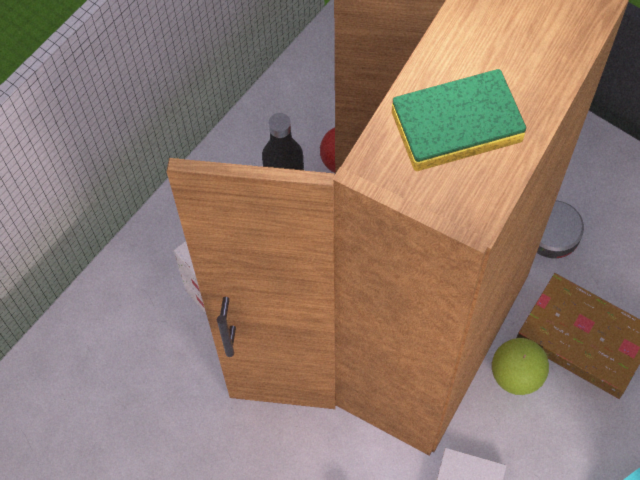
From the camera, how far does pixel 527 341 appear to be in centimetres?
164.8

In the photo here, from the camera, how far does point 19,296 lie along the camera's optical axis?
1831 millimetres

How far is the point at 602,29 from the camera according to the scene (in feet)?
3.69

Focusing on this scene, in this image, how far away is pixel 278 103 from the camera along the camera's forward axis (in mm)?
1895

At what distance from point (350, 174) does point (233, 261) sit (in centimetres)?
22.7

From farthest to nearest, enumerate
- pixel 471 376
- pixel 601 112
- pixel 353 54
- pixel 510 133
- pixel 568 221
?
1. pixel 601 112
2. pixel 568 221
3. pixel 471 376
4. pixel 353 54
5. pixel 510 133

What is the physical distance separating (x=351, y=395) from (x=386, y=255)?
1.632 ft

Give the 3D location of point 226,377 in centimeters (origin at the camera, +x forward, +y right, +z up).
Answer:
(159.8, -12.7, -18.7)

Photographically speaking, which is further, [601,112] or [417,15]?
[601,112]

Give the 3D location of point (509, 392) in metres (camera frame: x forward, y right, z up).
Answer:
(1.653, 0.267, -0.215)

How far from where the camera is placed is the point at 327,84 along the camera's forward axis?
1.91 meters

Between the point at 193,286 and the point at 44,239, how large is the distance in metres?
0.28

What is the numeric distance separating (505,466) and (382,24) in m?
0.65

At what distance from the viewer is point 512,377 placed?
1626mm

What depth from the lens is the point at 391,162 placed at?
1.07 m

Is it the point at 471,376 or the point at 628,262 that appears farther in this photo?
the point at 628,262

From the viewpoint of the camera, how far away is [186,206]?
1129 mm

